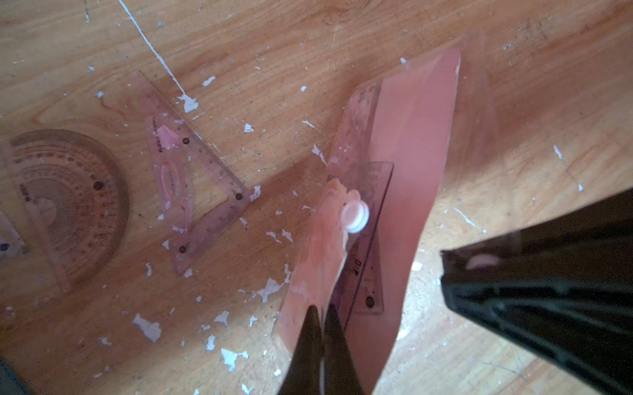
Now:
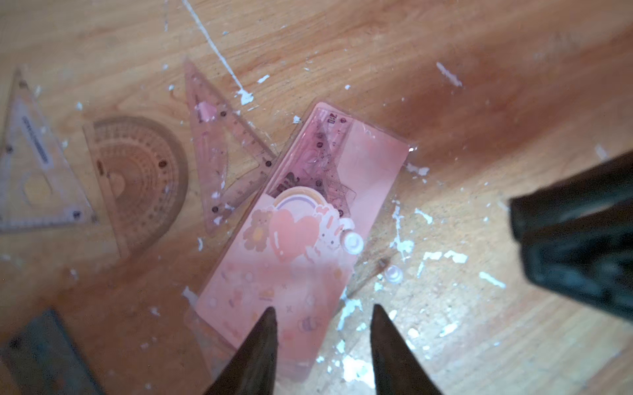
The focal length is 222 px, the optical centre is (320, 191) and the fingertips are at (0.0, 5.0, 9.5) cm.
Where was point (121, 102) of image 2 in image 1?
[42, 114]
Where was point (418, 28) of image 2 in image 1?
[382, 16]
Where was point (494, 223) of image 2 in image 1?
[450, 229]
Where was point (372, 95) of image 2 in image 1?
[331, 97]
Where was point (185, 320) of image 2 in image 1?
[138, 346]
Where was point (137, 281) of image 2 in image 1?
[82, 312]
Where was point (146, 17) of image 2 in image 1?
[62, 6]
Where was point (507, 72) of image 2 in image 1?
[474, 66]
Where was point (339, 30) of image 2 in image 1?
[293, 20]
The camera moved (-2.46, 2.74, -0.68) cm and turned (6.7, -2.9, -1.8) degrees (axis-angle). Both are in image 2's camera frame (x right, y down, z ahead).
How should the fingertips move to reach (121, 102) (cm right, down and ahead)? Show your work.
Same point in image 1: (42, 114)
Lens distortion: small
With the camera's turn undone = (42, 114) rotated by (-6.7, 2.9, 1.8) degrees = (79, 138)
Parallax in x = 79 − 121 = -42 px
Pixels from centre = 79 − 320 = -241 px
Depth = (focal length × move right − pixels from centre × move ahead) / parallax = (222 × (-2.46) − (-241) × (-0.68)) / (-42) = (-546.12 − 163.88) / (-42) = -710 / (-42) = 16.9 cm
Right of the camera ≈ -15.2 cm
Down from the camera ≈ -6.3 cm
From the fingertips = (right, down, depth) − fingertips = (-15.2, -6.3, 16.9) − (0.0, 5.0, 9.5) = (-15.2, -11.3, 7.4) cm
Between the fingers? no
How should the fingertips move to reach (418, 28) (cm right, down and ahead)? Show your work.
Same point in image 1: (382, 16)
Lens distortion: small
With the camera's turn undone = (382, 16) rotated by (-6.7, 2.9, 1.8) degrees = (394, 54)
Parallax in y = 54 − 28 = 26 px
Pixels from centre = 54 − 191 = -137 px
Depth = (focal length × move down − pixels from centre × move ahead) / parallax = (222 × 2.74 − (-137) × (-0.68)) / 26 = (608.28 − 93.16) / 26 = 515.12 / 26 = 19.8 cm
Right of the camera ≈ 8.8 cm
Down from the camera ≈ -13.7 cm
From the fingertips = (right, down, depth) − fingertips = (8.8, -13.7, 19.8) − (0.0, 5.0, 9.5) = (8.8, -18.7, 10.3) cm
Between the fingers? no
